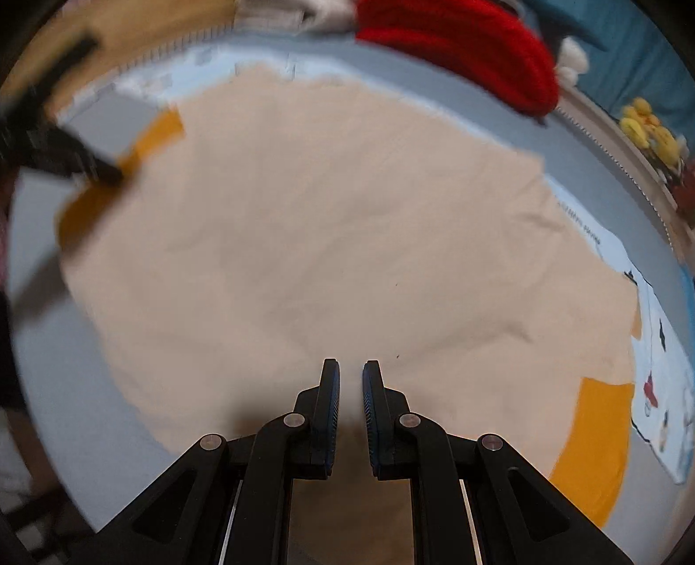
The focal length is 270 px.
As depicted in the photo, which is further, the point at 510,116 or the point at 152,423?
the point at 510,116

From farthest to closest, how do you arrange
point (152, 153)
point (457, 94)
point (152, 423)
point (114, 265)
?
point (457, 94) → point (152, 153) → point (114, 265) → point (152, 423)

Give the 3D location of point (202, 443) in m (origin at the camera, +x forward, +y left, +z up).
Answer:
(0.065, 0.045, -0.049)

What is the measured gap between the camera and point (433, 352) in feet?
0.59

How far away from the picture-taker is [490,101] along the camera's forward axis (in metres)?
0.46

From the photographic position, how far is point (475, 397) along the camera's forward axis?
0.547 ft

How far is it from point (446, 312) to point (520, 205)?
18.1 centimetres

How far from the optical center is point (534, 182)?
0.957 feet

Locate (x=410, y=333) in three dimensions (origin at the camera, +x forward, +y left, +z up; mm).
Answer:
(183, -44, -35)

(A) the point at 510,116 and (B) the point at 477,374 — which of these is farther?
(A) the point at 510,116

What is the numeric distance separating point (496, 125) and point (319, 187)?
407mm

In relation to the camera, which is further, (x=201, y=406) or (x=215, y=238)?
(x=215, y=238)

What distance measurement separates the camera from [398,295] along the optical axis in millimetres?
196

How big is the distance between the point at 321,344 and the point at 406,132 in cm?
26.2

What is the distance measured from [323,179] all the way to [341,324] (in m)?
0.13

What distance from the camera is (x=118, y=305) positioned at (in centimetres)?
16.0

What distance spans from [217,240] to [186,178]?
8.9cm

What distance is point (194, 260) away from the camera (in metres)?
0.18

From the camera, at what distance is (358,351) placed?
0.562 ft

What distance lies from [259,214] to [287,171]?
2.12 inches

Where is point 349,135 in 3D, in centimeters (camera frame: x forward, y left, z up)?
(26.2, -0.2, 15.7)

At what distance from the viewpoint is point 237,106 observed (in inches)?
10.59

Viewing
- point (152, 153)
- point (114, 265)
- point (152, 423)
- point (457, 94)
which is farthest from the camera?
point (457, 94)
